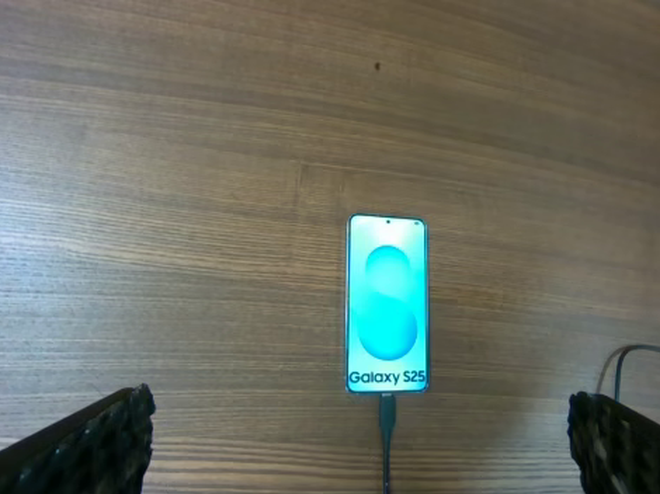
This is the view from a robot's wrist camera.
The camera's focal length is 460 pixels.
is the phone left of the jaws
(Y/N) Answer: N
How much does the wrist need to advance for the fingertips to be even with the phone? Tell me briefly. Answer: Estimated 0.242m.
